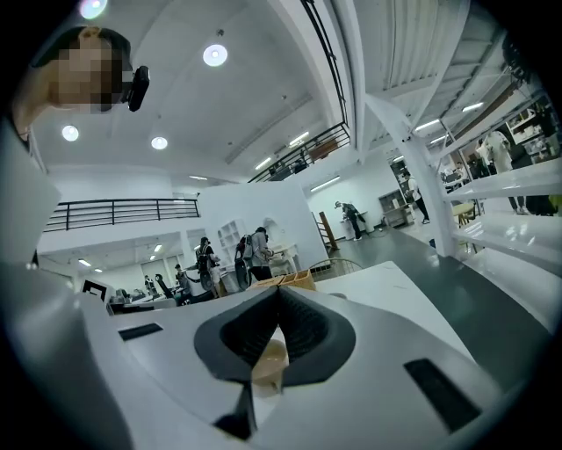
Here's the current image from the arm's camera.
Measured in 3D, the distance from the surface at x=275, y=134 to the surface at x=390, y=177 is 5.81 m.
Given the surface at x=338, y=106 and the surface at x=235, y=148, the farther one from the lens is the surface at x=235, y=148.
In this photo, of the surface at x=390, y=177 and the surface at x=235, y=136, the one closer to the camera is the surface at x=390, y=177.
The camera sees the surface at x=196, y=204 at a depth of 4.87 m.
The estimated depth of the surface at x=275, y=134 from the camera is 6.34 m.
